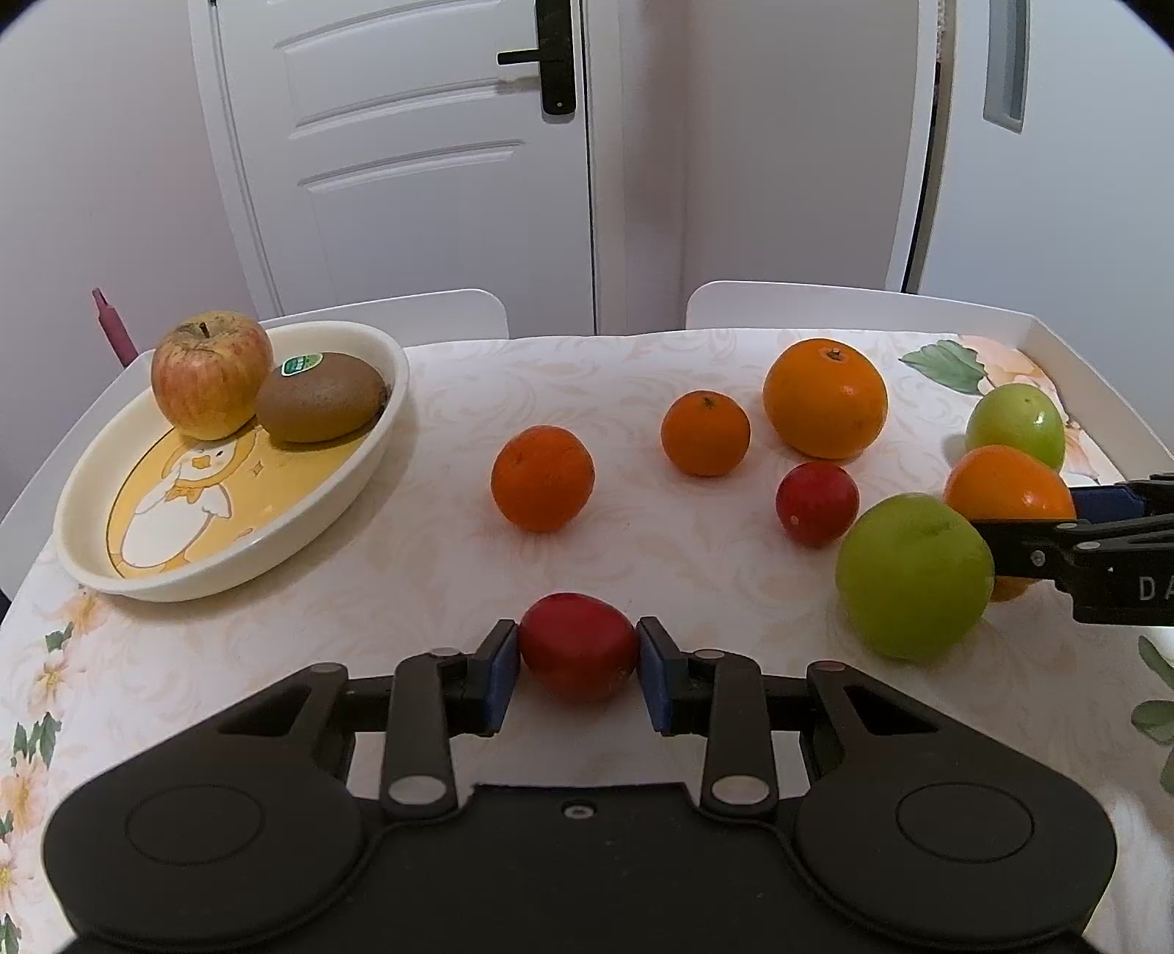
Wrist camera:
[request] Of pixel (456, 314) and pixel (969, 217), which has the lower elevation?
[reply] pixel (456, 314)
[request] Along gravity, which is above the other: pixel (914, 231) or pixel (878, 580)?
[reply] pixel (914, 231)
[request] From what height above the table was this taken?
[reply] 15.3 cm
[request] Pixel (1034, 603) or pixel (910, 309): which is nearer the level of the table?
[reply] pixel (1034, 603)
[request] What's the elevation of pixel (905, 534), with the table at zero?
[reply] 4.2 cm
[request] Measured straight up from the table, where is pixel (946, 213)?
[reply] 8.5 cm
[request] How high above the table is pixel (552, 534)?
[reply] 0.0 cm
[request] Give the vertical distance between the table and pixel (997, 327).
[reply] 2.4 cm
